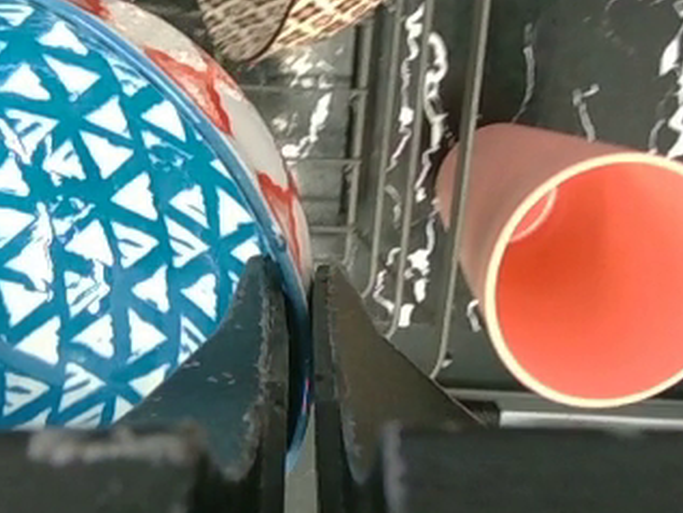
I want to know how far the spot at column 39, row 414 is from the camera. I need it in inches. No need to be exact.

Approximately 7 inches.

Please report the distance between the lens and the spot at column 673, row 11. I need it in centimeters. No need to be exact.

Depth: 38 centimeters.

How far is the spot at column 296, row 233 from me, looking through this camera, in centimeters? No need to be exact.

The camera is 13 centimeters from the spot at column 296, row 233.

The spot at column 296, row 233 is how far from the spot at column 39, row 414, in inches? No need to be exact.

About 3 inches.

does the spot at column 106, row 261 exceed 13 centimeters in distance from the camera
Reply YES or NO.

YES

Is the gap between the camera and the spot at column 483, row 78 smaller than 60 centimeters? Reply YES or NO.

YES

